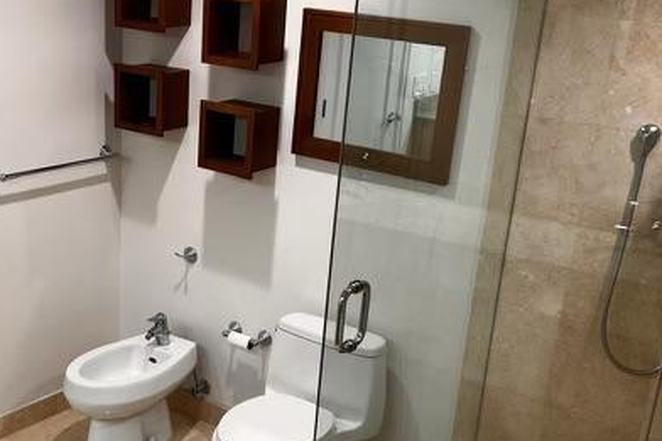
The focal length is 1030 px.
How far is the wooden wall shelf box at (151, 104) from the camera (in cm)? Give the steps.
Edge pixels: (113, 99), (189, 99)
Actual span ≈ 29.5 cm
Apparent span = 189 - 113 = 76 px
Depth = focal length · actual span / apparent span = 1030 · 29.5 / 76 = 399.8 cm
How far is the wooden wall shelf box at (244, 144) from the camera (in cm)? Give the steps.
Edge pixels: (198, 139), (279, 139)
Actual span ≈ 29.2 cm
Apparent span = 279 - 198 = 81 px
Depth = focal length · actual span / apparent span = 1030 · 29.2 / 81 = 371.3 cm
